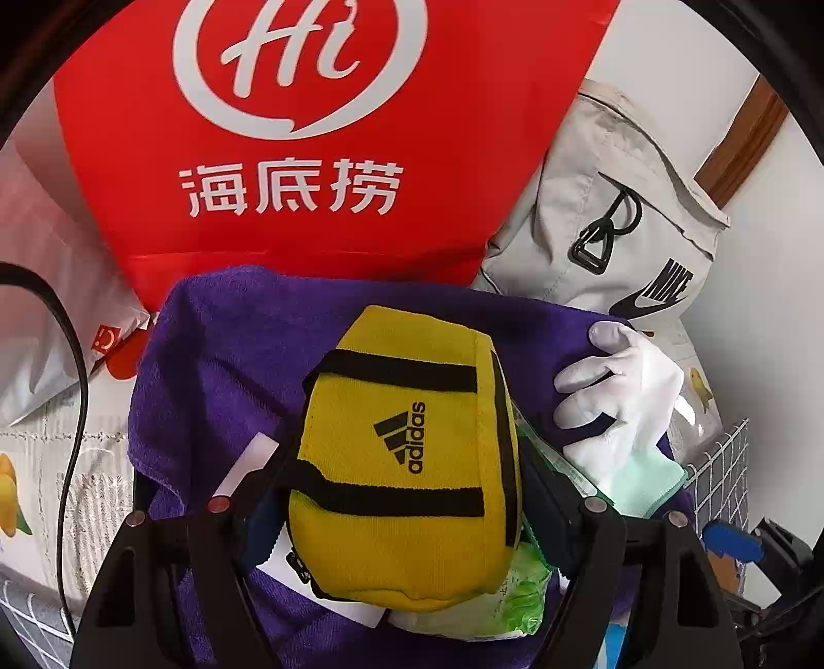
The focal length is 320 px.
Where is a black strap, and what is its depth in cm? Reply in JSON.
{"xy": [405, 372], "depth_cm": 11.4}
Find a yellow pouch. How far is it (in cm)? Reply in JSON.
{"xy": [405, 479], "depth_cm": 9.5}
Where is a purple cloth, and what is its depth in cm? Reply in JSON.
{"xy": [236, 340], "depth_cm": 15.4}
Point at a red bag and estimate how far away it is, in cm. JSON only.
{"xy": [319, 138], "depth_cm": 9.4}
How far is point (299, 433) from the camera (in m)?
0.099
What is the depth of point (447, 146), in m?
0.106
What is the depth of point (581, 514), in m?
0.068
